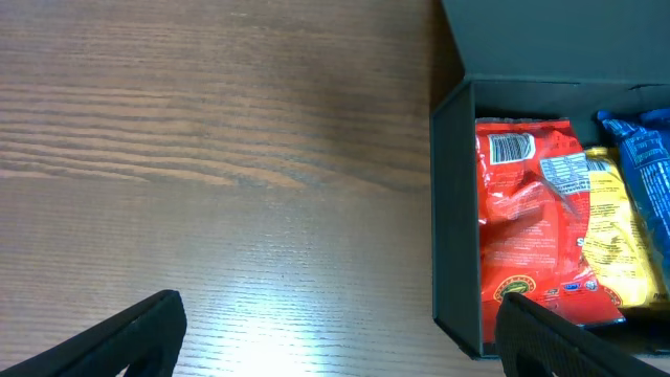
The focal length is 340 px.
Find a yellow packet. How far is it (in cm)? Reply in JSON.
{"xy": [618, 251], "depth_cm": 25.1}
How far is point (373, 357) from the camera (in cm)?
28.5
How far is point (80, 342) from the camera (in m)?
0.063
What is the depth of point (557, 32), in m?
0.250
